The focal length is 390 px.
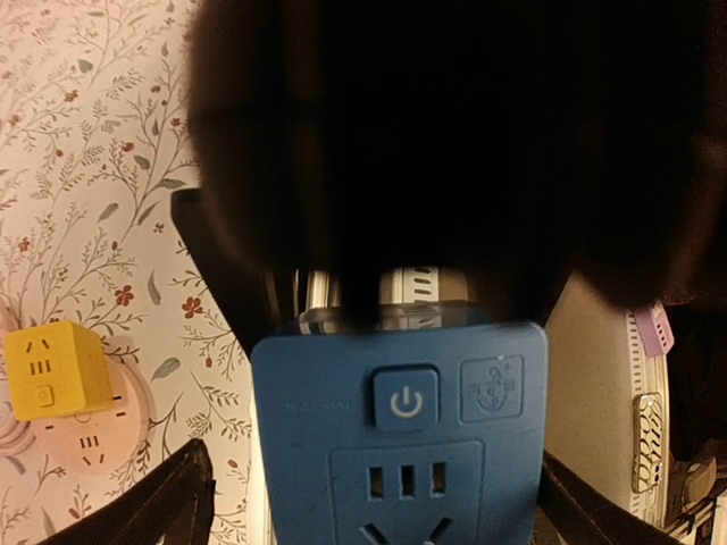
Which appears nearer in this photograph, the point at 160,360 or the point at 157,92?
the point at 160,360

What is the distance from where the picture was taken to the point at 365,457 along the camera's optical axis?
70mm

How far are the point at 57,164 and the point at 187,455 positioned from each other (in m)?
0.375

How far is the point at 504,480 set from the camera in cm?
7.0

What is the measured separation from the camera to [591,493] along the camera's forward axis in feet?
0.204

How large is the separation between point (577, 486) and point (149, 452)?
0.312m

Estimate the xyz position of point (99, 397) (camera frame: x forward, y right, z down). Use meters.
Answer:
(0.213, -0.177, 0.089)

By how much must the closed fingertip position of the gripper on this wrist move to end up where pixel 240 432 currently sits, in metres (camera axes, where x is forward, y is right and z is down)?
(0.198, -0.099, 0.084)

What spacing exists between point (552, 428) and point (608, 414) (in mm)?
112

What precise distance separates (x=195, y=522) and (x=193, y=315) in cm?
25.2

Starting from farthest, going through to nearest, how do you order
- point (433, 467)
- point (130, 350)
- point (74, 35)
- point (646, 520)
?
point (646, 520) > point (74, 35) > point (130, 350) > point (433, 467)

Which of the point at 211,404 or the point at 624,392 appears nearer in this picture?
the point at 211,404

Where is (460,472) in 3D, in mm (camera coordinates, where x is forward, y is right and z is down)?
(70, 20, 42)

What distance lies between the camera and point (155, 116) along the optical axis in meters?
0.349

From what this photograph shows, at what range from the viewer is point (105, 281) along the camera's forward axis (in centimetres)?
29.0

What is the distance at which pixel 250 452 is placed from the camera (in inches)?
11.31

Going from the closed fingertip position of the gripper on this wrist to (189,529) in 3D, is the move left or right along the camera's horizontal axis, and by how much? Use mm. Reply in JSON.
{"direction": "left", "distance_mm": 44}

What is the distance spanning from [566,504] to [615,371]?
0.499 m

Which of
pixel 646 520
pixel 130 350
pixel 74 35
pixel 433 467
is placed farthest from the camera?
pixel 646 520

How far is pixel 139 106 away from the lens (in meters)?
0.347

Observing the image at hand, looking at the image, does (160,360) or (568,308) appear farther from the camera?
(568,308)

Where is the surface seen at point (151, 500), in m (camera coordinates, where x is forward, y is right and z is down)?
(0.061, -0.043, 0.048)

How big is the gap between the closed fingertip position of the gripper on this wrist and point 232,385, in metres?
0.238

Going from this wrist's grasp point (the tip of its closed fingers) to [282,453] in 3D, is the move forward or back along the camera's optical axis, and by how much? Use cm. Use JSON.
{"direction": "back", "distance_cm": 2.2}

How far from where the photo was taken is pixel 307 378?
0.071 metres

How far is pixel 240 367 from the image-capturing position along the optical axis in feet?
1.009
